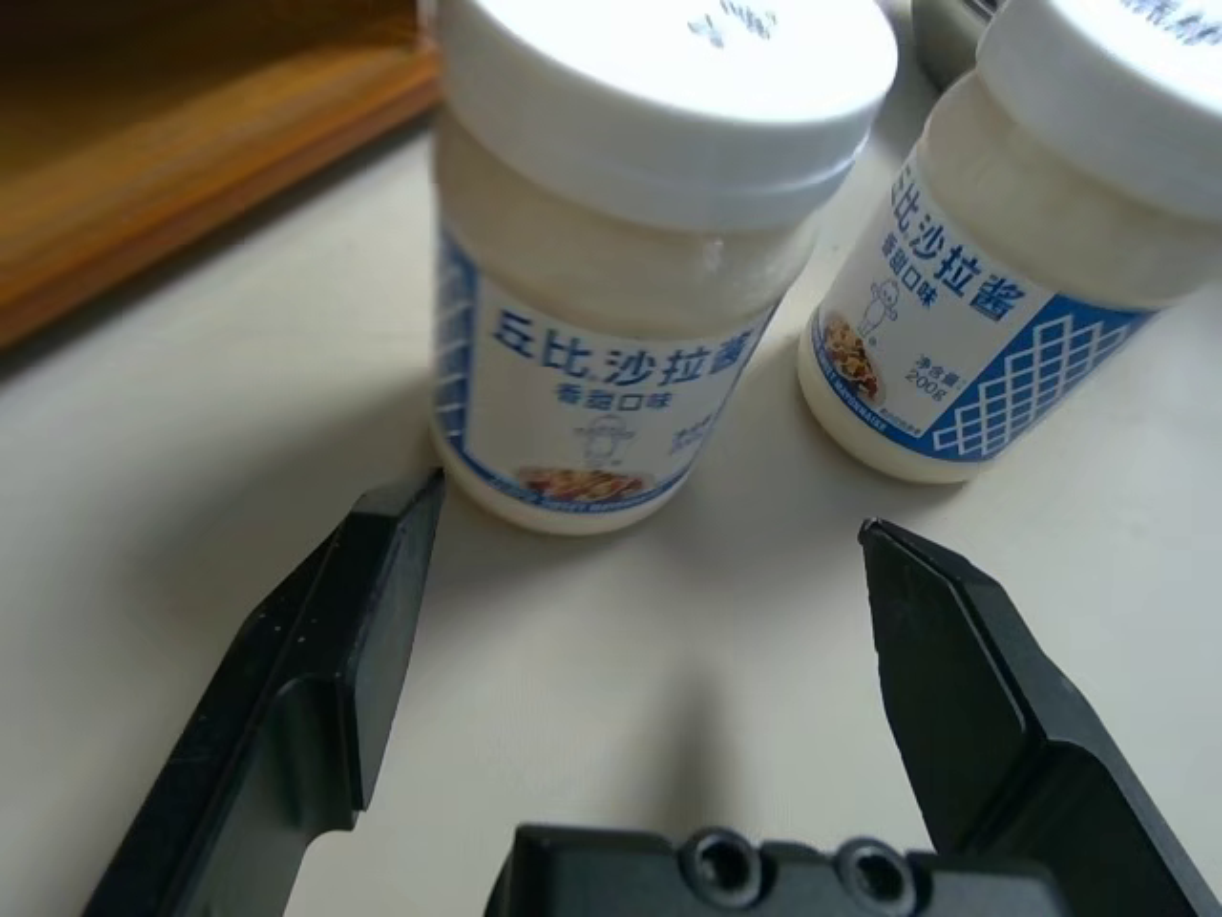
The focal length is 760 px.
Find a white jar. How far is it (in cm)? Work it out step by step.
Location: (1051, 214)
Edge pixels: (911, 155), (1167, 305)
Span in pixels = √((1167 − 911)² + (305 − 155)²) = 297 px
Physical span ≈ 5.1 cm
Distance = focal length × physical span / span in pixels = 760 × 5.1 / 297 = 13.1 cm
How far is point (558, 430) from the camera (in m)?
0.119
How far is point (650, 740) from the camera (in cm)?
13.3
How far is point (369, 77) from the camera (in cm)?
19.0
